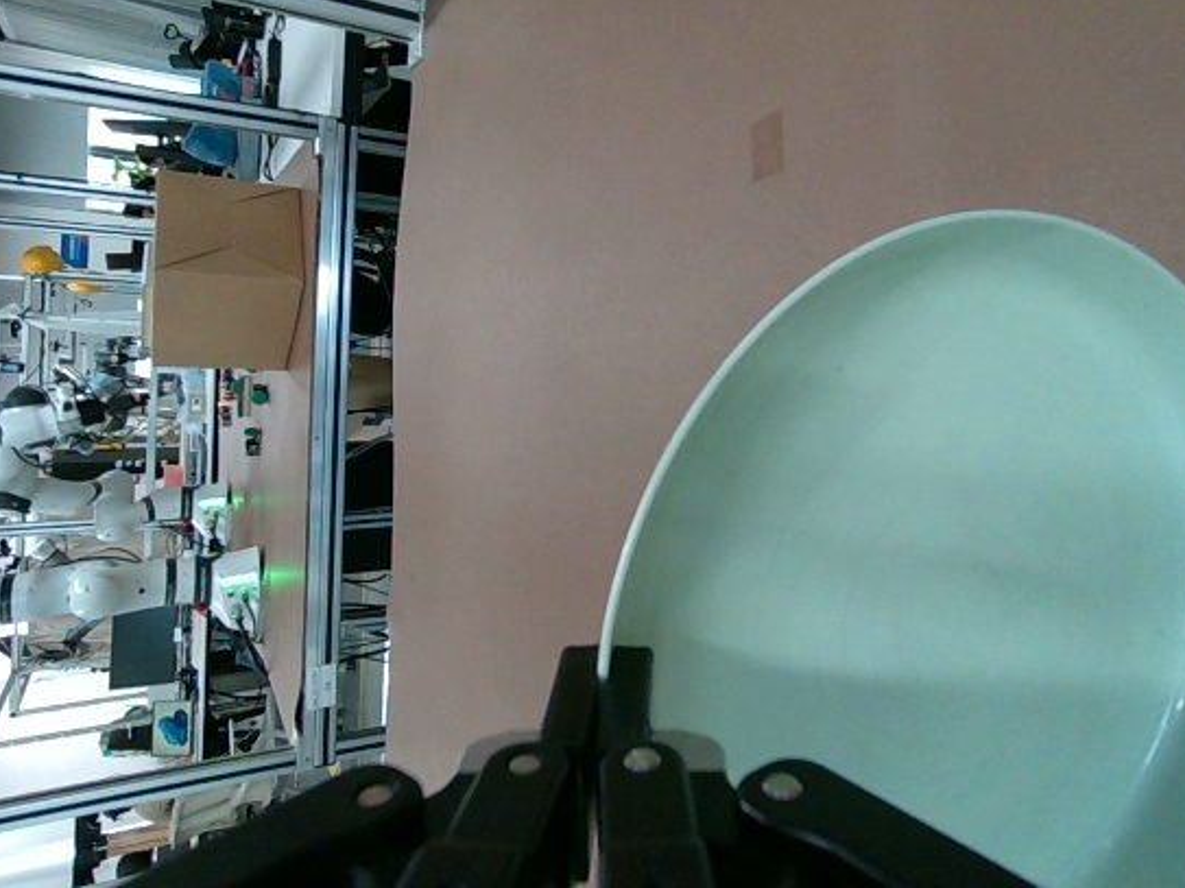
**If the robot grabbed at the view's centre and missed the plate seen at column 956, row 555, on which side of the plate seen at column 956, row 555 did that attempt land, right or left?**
left

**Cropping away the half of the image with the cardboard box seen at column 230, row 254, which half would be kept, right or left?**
right

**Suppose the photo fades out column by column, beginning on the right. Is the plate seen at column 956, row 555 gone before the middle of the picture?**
yes

